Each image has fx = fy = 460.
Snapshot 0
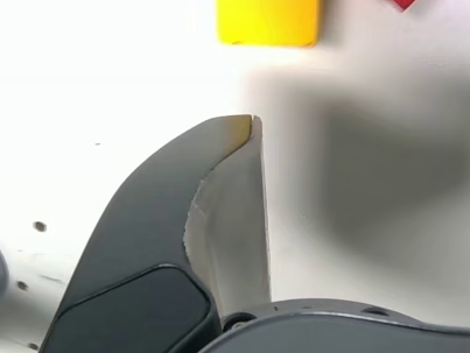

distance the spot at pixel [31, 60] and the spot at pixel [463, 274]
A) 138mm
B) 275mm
B) 275mm
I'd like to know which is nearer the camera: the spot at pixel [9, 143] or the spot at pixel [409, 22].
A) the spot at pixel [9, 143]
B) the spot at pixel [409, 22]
B) the spot at pixel [409, 22]
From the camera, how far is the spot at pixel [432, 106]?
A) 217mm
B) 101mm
A) 217mm
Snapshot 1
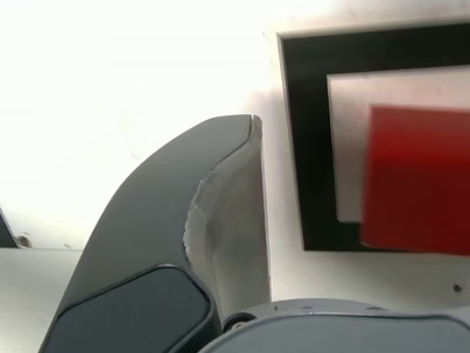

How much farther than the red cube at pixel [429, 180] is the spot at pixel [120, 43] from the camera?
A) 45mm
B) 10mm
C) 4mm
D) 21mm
A) 45mm
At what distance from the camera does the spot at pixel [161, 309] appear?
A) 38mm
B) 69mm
B) 69mm
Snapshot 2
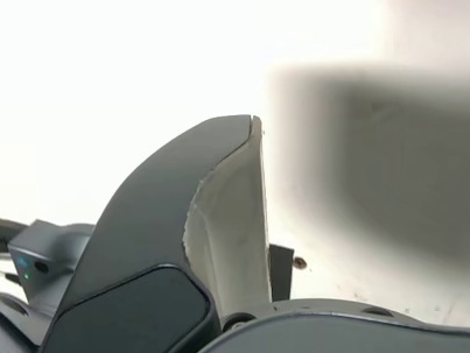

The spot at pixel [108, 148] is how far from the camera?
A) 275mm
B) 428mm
A) 275mm
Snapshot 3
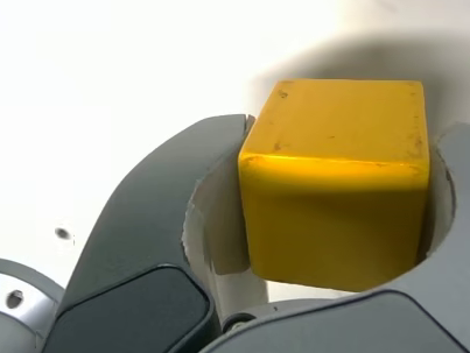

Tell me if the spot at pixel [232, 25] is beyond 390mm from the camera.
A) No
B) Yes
A) No
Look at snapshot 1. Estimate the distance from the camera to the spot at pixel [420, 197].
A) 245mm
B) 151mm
B) 151mm
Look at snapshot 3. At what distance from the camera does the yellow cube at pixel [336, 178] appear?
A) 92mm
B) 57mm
A) 92mm
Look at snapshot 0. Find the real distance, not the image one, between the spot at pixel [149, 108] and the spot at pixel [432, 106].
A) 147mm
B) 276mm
A) 147mm
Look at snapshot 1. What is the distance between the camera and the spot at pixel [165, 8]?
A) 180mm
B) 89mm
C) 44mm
A) 180mm
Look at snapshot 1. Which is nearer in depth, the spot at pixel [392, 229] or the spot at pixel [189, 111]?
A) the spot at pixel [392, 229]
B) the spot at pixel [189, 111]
A) the spot at pixel [392, 229]
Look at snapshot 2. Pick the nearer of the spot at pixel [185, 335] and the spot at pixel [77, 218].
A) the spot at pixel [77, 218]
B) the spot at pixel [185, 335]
B) the spot at pixel [185, 335]
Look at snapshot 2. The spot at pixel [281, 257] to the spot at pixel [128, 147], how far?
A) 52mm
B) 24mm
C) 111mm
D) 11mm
C) 111mm
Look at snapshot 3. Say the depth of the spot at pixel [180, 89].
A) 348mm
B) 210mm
B) 210mm
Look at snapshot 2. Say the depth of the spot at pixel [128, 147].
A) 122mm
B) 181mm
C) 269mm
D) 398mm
C) 269mm
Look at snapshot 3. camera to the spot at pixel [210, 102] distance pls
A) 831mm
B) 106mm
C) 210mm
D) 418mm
C) 210mm
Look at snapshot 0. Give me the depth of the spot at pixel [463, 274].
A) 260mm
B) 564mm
A) 260mm
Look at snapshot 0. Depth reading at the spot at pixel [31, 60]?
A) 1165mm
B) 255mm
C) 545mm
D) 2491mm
B) 255mm
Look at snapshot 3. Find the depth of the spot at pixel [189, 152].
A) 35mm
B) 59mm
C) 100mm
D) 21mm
C) 100mm
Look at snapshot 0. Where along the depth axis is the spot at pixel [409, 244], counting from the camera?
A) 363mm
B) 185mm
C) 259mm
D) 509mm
C) 259mm
